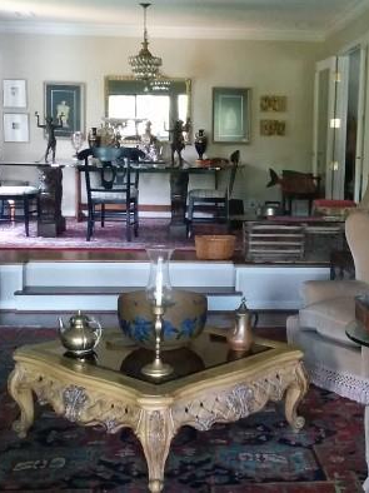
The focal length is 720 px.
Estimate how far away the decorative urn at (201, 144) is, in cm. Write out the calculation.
Opposite edges: (203, 129), (198, 159)
Actual span ≈ 36.5 cm
Span in pixels = √((203 - 198)² + (159 - 129)²) = 30 px
Distance = focal length · actual span / span in pixels = 720 · 36.5 / 30 = 876.0 cm
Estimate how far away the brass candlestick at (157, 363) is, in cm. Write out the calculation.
Opposite edges: (162, 302), (148, 378)
Actual span ≈ 29.1 cm
Span in pixels = √((162 - 148)² + (378 - 302)²) = 77 px
Distance = focal length · actual span / span in pixels = 720 · 29.1 / 77 = 272.1 cm
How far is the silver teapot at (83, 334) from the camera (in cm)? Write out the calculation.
Opposite edges: (80, 310), (80, 358)
Actual span ≈ 19.5 cm
Span in pixels = 358 - 310 = 48 px
Distance = focal length · actual span / span in pixels = 720 · 19.5 / 48 = 292.5 cm
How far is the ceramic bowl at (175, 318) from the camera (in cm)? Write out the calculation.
Opposite edges: (118, 318), (207, 318)
Actual span ≈ 37.5 cm
Span in pixels = 207 - 118 = 89 px
Distance = focal length · actual span / span in pixels = 720 · 37.5 / 89 = 303.4 cm
